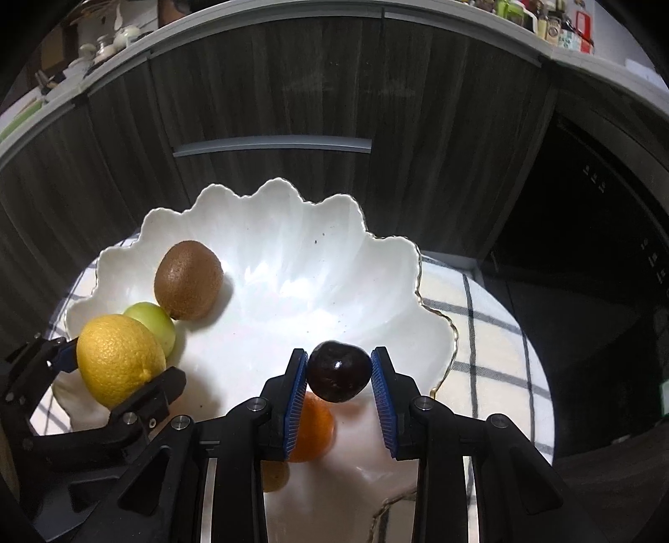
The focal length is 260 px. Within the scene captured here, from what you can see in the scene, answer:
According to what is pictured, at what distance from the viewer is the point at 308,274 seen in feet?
0.69

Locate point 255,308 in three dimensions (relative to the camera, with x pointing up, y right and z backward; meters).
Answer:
(-0.018, -0.069, -0.207)

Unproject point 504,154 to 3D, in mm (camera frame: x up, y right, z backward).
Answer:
(327, 406, -474)

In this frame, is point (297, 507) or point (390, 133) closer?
point (297, 507)

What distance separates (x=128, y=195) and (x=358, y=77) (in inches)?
36.50

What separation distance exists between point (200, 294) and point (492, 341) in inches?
9.51

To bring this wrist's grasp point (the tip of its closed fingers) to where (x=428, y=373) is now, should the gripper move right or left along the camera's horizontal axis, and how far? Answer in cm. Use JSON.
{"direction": "right", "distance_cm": 4.5}

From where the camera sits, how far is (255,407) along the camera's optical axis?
0.07 metres

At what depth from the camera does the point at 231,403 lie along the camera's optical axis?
158 millimetres

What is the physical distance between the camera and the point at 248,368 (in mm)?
176

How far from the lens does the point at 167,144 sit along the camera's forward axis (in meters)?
0.56

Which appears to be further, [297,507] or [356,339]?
[356,339]

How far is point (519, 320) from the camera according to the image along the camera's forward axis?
0.51m

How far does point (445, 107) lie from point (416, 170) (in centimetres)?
18.7

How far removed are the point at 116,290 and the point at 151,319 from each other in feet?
0.23

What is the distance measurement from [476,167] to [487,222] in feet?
0.63

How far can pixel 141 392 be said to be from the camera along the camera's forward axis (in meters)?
0.09

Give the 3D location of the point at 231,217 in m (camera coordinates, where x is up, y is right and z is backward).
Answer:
(0.063, -0.095, -0.209)

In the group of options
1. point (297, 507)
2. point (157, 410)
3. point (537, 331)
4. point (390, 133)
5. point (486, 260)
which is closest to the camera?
point (157, 410)

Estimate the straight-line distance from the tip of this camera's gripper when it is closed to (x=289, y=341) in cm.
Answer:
7.1

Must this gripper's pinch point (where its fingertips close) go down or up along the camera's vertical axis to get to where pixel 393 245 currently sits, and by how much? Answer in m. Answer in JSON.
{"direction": "up", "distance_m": 0.064}

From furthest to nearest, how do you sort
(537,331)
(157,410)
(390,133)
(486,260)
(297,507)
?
(486,260), (390,133), (537,331), (297,507), (157,410)

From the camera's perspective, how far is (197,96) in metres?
0.44

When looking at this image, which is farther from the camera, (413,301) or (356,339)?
(356,339)

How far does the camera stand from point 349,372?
0.11m

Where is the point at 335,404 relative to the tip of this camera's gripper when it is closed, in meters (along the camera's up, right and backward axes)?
(-0.041, -0.003, -0.030)

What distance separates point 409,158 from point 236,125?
0.44 m
